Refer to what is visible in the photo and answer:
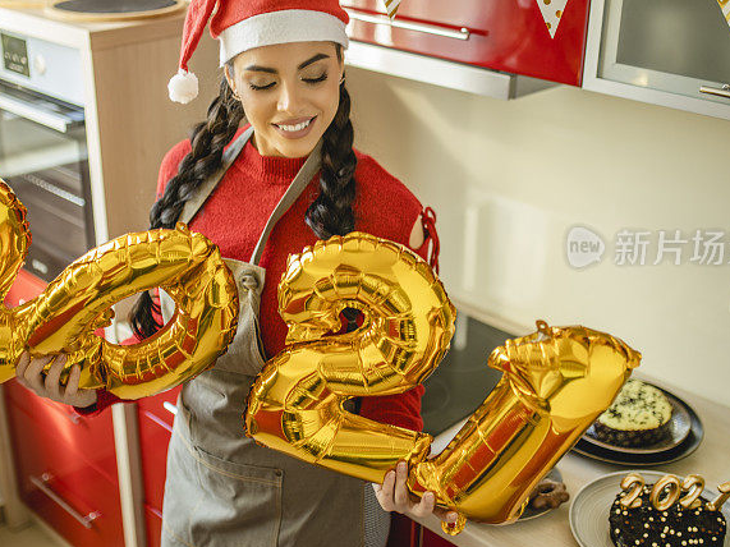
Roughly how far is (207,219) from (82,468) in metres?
1.13

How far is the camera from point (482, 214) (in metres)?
1.89

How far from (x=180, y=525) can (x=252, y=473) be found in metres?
0.20

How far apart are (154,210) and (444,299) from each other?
0.61 meters

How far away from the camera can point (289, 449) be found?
1.05m

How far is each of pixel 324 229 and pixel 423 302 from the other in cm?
33

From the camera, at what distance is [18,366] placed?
107cm

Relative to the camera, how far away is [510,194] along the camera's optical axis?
6.02 ft

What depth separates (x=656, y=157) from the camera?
5.27ft

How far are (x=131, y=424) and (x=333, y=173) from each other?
942 mm

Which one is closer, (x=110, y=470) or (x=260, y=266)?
(x=260, y=266)

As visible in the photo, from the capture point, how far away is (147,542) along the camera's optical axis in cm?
211

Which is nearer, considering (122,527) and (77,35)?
(77,35)

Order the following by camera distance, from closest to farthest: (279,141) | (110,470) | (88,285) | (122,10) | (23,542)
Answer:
(88,285)
(279,141)
(122,10)
(110,470)
(23,542)

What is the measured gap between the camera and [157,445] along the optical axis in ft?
6.33

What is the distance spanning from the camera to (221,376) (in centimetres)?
135

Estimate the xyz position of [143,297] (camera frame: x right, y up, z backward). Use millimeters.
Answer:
(-343, -37, -1399)

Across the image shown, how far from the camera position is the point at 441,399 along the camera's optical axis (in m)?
1.67

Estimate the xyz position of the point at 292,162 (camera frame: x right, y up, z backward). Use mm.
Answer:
(-106, 160, -1310)

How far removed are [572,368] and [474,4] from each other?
24.9 inches

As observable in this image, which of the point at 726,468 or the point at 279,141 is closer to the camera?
the point at 279,141

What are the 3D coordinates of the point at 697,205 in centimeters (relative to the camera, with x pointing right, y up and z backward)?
(57, 12, -158)

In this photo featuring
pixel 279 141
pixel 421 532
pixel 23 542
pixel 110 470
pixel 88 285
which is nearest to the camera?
pixel 88 285
